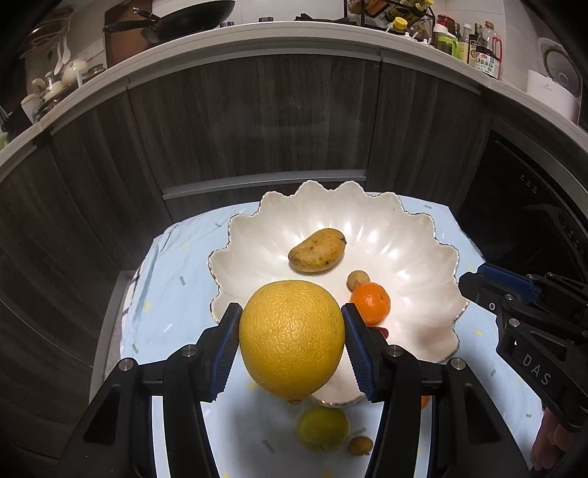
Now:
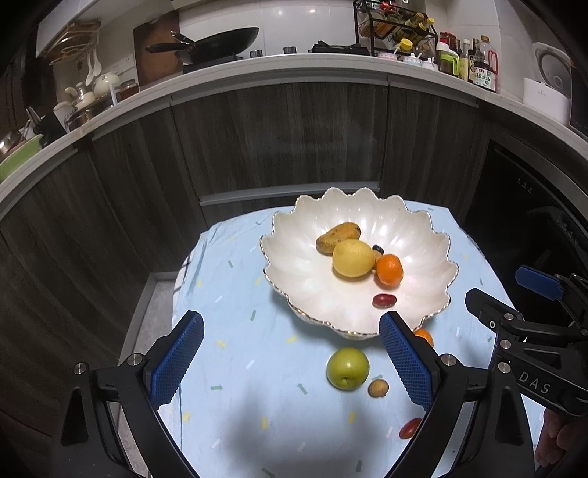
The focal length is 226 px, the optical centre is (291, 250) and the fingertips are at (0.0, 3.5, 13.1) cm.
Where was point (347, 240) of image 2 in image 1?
[330, 257]
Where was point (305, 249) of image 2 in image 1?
[273, 262]
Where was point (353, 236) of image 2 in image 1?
[338, 251]
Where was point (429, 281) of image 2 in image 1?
[430, 305]
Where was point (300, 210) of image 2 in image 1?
[265, 211]
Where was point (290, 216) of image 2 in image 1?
[252, 219]
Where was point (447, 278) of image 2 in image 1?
[456, 308]
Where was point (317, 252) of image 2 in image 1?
[290, 269]
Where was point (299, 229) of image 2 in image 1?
[265, 236]
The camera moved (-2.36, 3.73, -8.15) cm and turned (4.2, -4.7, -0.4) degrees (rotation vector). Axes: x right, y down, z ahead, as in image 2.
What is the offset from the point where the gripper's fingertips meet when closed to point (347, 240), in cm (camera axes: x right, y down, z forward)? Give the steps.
In image 1: (330, 257)
Lens distortion: small
With the camera's turn undone = (330, 257) rotated by (-4.2, 4.7, 0.4) degrees = (350, 274)
Parallax in y = 274 − 240 = 34 px
Pixels from centre = 274 − 250 = 24 px
Depth = (focal length × move down − pixels from centre × move ahead) ÷ parallax = (226 × 3.73 − 24 × (-8.15)) ÷ 34 = (842.98 − (-195.6)) ÷ 34 = 1038.58 ÷ 34 = 30.5 cm
Right of the camera ≈ 7.8 cm
Down from the camera ≈ -1.3 cm
Offset = (right, down, depth) − fingertips = (7.8, -1.3, 30.5) − (0.0, 3.5, 13.1) = (7.8, -4.8, 17.4) cm
Between the fingers? no
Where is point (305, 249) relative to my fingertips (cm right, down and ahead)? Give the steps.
In image 1: (273, 262)
Lens distortion: small
With the camera's turn undone = (273, 262) rotated by (-4.2, 4.7, 0.4) degrees = (291, 279)
Parallax in y = 279 − 249 = 30 px
Pixels from centre = 279 − 250 = 29 px
Depth = (focal length × move down − pixels from centre × move ahead) ÷ parallax = (226 × 3.73 − 29 × (-8.15)) ÷ 30 = (842.98 − (-236.35)) ÷ 30 = 1079.33 ÷ 30 = 36.0 cm
Right of the camera = (x − centre x) × depth ÷ focal length = (305 − 291) × 36.0 ÷ 226 = 2.2 cm
Down from the camera = (y − centre y) × depth ÷ focal length = (249 − 250) × 36.0 ÷ 226 = -0.2 cm
Offset = (right, down, depth) − fingertips = (2.2, -0.2, 36.0) − (0.0, 3.5, 13.1) = (2.2, -3.7, 22.9) cm
Between the fingers? no
